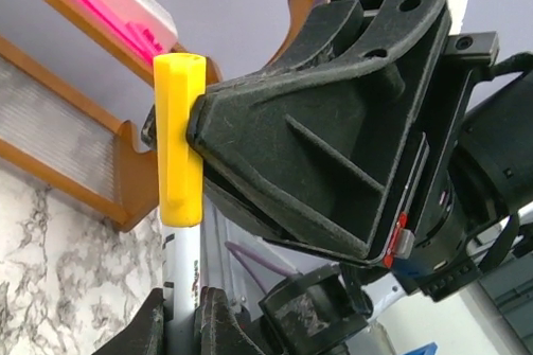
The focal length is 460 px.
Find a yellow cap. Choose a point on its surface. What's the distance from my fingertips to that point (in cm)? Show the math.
Where the fingertips would meet: at (186, 298), depth ≈ 14.9 cm
Yellow cap: at (180, 68), depth ≈ 10.4 cm
Ahead = object depth - fingertip depth = 10.4 - 14.9 = -4.5 cm
Right of the fingertips ≈ 0.1 cm
Down from the fingertips ≈ -5.8 cm
Straight-line distance = √(ahead² + right² + down²) = √((-4.5)² + 0.1² + (-5.8)²) = 7.3 cm
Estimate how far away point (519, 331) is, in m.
2.122
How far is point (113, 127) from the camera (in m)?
0.590
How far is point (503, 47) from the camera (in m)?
0.616
